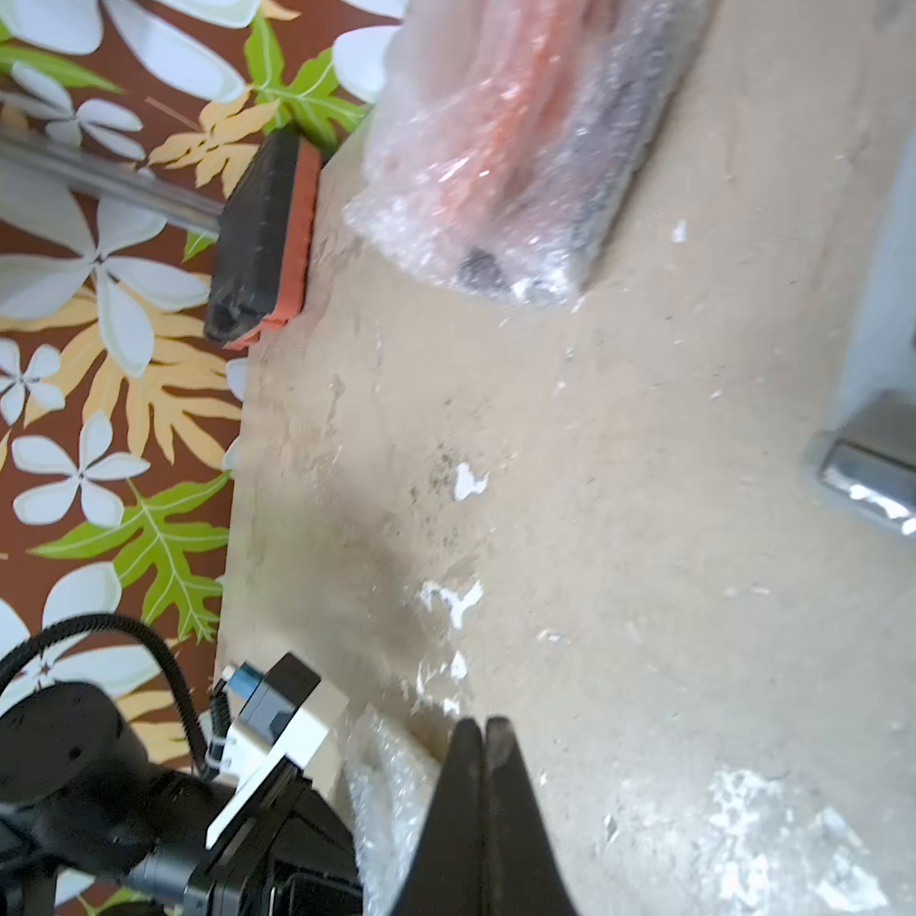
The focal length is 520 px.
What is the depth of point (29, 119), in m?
0.608
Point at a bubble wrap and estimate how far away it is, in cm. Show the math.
Location: (528, 88)
Endpoints: (388, 54), (635, 170)
Apparent size = sqrt((635 - 388)^2 + (170 - 54)^2) = 273 px
Real size ≈ 10.9 cm
Depth = focal length * real size / apparent size = 520 * 10.9 / 273 = 20.8 cm
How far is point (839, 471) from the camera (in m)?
0.120
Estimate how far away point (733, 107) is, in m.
0.197
